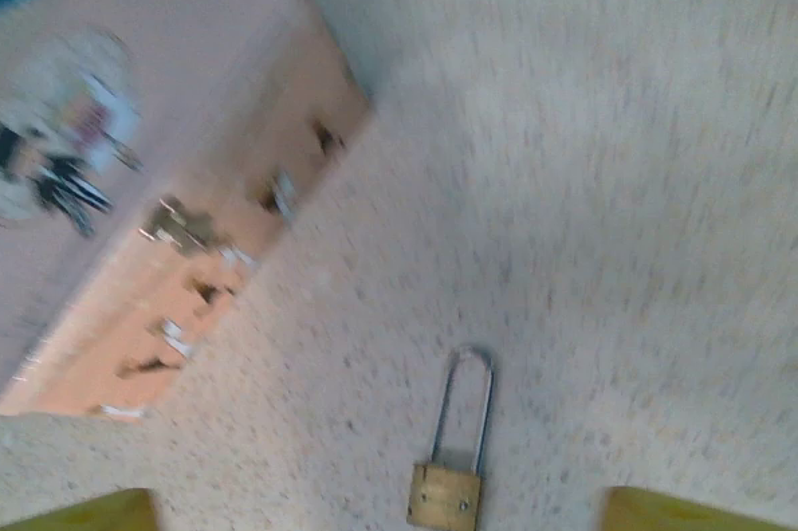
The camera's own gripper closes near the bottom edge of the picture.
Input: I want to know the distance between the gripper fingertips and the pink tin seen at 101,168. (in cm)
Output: 22.6
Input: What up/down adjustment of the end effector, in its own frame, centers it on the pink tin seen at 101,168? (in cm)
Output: up by 2.8
